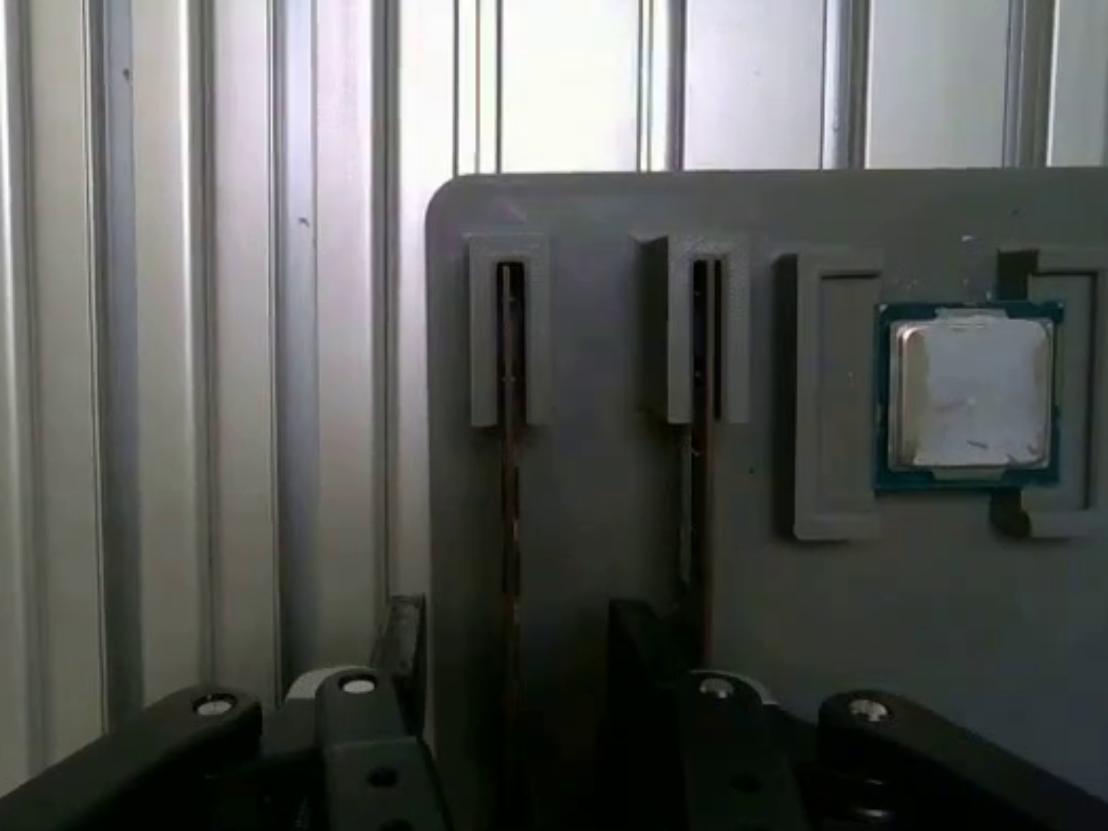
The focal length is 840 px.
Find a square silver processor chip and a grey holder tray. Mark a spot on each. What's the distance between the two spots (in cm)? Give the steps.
Square silver processor chip: at (969, 394), depth ≈ 16.1 cm
Grey holder tray: at (607, 208), depth ≈ 17.0 cm
Offset in the image plane ≈ 7.8 cm
Depth offset = 17.0 - 16.1 = 0.9 cm
Straight-line distance = √(offset in the image plane² + depth offset²) = √(7.8² + 0.9²) = 7.9 cm
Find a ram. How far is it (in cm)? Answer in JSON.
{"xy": [512, 462], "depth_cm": 15.9}
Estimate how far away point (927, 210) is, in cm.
17.0
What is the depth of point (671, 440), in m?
0.17
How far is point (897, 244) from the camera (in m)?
0.17
